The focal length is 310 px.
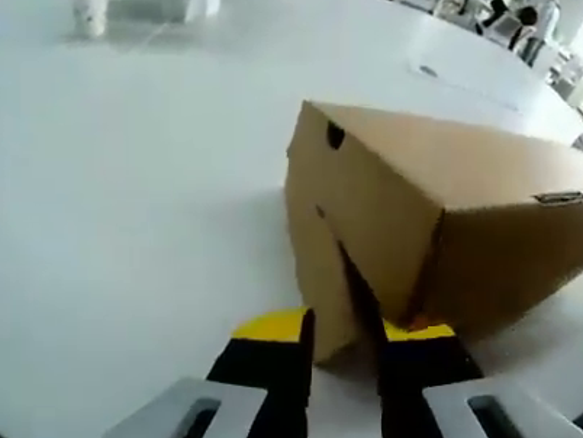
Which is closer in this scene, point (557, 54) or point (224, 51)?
point (224, 51)

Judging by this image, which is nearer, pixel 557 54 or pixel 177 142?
pixel 177 142

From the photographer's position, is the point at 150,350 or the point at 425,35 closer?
the point at 150,350

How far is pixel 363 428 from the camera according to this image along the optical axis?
16.2 centimetres

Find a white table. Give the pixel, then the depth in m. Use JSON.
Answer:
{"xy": [89, 205], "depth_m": 0.220}

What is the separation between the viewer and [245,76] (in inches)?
14.21

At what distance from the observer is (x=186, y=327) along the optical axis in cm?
18.6

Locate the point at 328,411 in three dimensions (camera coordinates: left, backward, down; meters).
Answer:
(-0.017, -0.168, 0.123)

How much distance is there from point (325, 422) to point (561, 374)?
9.10 inches

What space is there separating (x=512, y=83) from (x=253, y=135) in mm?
748

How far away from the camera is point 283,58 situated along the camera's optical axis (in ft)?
1.329

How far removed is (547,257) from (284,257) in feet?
0.567

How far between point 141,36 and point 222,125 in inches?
10.67

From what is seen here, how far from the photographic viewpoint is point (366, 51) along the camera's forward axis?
18.90 inches

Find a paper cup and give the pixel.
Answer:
(92, 13)

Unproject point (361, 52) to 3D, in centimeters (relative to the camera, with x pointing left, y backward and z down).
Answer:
(-11.7, -47.2, -29.0)

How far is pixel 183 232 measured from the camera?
0.740 feet

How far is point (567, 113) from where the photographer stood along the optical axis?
0.617 metres

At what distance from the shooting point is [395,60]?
48.4 centimetres

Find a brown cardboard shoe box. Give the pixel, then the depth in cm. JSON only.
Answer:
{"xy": [450, 241], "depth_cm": 7.0}
